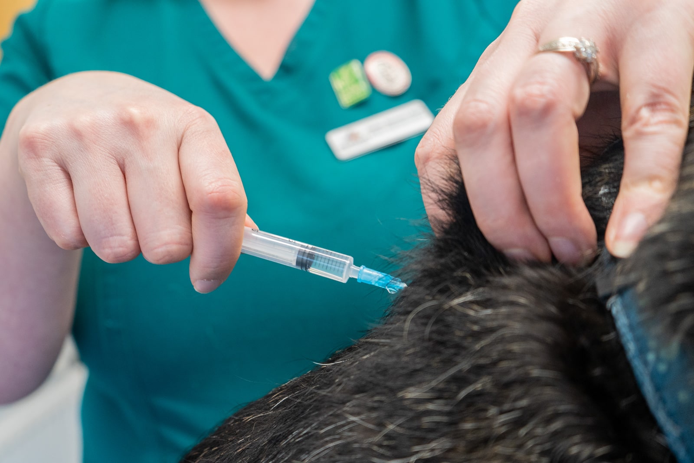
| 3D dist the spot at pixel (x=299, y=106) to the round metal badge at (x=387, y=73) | 0.056 m |
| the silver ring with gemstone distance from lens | 0.199 m |
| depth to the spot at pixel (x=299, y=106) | 0.400 m |
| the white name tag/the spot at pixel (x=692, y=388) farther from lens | the white name tag |
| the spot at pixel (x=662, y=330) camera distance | 0.160 m |
